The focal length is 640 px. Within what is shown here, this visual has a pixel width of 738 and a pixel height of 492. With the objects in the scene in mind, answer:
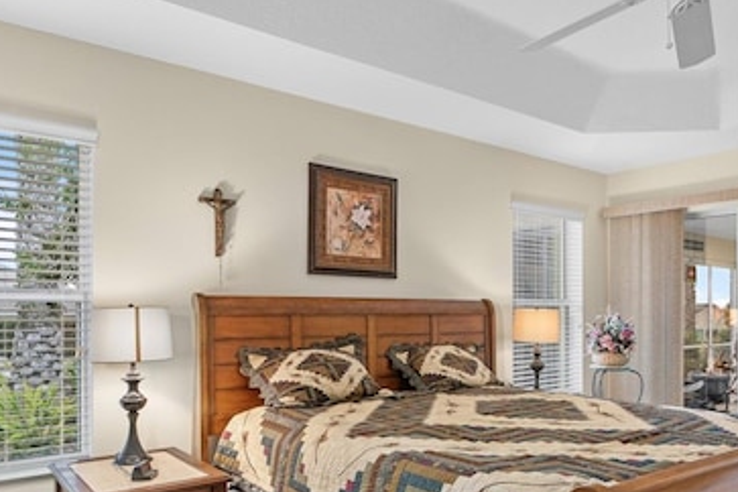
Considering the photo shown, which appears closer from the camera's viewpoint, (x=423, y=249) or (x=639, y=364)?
(x=423, y=249)

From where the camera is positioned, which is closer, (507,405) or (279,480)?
(279,480)

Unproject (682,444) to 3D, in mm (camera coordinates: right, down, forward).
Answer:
(1149, 728, 2255)

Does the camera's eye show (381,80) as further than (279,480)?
Yes

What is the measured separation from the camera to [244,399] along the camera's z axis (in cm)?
347

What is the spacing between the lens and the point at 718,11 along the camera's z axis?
3.44 m

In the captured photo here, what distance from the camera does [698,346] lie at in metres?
5.29

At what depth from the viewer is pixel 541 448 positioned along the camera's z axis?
2.21 metres

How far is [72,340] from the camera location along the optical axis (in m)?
3.17

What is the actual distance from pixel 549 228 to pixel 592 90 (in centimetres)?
143

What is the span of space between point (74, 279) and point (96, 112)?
0.82 meters

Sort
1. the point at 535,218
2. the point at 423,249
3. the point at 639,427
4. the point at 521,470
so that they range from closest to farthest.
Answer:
the point at 521,470 → the point at 639,427 → the point at 423,249 → the point at 535,218

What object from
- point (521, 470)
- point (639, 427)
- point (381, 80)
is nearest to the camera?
point (521, 470)

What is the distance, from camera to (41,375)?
3.07 meters

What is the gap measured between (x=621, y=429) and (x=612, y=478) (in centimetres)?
79

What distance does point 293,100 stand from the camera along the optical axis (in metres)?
3.98

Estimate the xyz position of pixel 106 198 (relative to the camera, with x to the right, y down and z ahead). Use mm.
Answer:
(-1284, -222, 3261)

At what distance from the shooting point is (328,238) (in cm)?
402

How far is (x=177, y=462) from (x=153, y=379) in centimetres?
62

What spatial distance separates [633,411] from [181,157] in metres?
2.63

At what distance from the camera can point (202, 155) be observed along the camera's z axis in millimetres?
3595

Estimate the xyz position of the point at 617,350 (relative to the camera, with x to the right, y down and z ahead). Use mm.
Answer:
(1956, 831, 4937)

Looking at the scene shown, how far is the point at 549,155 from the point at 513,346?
5.18ft
